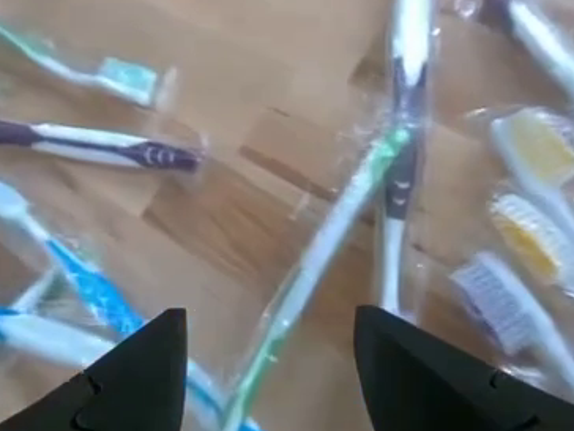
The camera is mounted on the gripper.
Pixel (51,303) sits 20.0 centimeters from the camera.
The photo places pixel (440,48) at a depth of 20.9 centimeters.
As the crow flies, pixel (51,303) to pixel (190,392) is 7.2 centimeters.
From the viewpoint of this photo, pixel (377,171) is 19.6 centimeters away.
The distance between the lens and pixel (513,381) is 7.4 centimeters.
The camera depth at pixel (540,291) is 17.2 centimeters.
